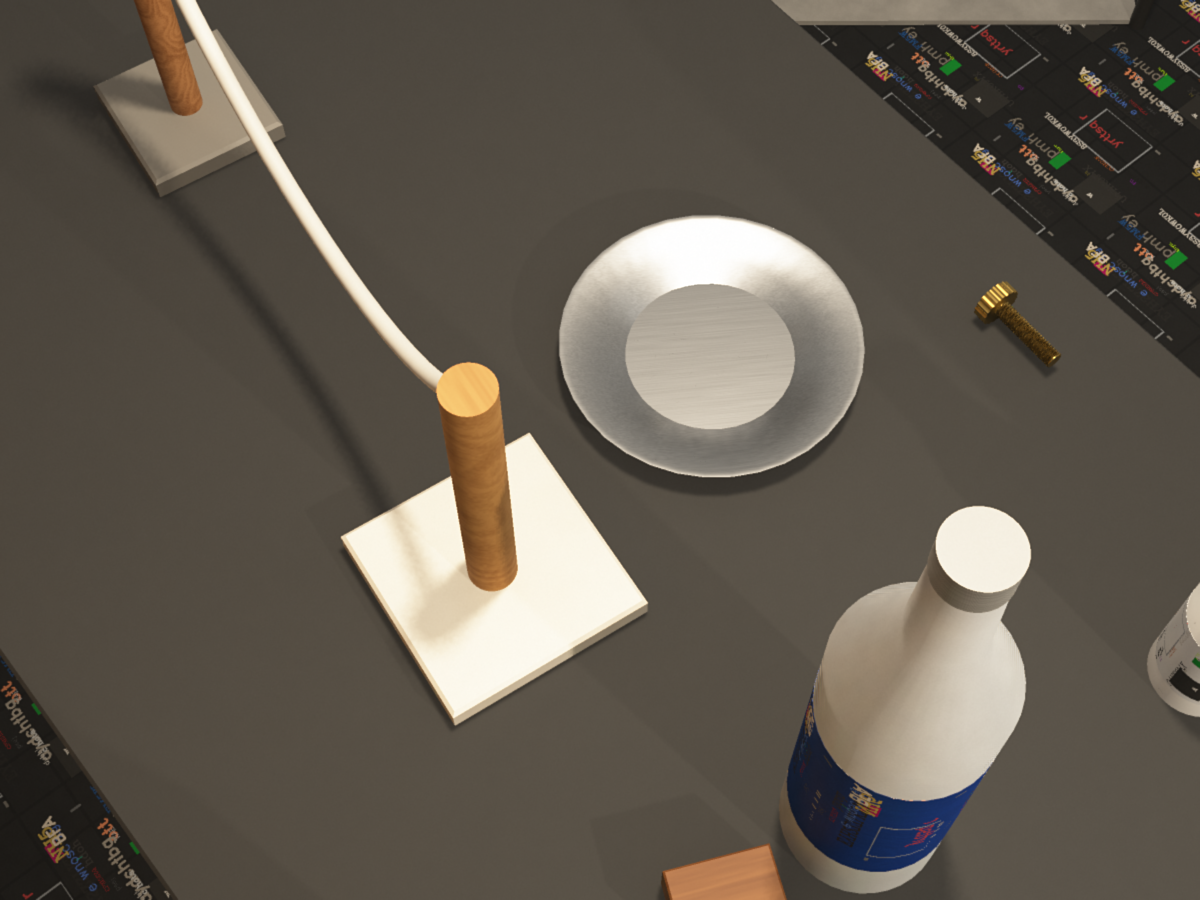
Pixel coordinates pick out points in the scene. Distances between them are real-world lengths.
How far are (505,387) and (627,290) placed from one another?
0.086m

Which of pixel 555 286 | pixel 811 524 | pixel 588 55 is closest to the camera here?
pixel 811 524

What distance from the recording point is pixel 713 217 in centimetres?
95.7

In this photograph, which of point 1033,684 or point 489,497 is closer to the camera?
point 489,497

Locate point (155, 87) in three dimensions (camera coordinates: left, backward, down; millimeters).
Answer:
(255, -1004, -208)

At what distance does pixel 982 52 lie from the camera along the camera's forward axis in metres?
2.069

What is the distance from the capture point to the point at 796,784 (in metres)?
0.756

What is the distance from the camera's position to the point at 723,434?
0.908m

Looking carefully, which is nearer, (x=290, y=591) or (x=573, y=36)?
(x=290, y=591)

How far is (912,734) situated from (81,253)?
0.566m

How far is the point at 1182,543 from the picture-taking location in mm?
886

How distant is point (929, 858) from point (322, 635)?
31.0 centimetres

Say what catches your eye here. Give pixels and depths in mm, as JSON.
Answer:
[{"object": "bottle", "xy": [908, 710], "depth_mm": 623}]

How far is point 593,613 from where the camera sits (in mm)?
853

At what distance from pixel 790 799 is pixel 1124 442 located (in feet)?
0.924

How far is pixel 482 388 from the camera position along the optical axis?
70.6cm

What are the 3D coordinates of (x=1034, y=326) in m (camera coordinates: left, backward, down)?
(-0.235, -0.946, -0.067)

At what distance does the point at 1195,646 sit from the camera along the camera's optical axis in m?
0.794
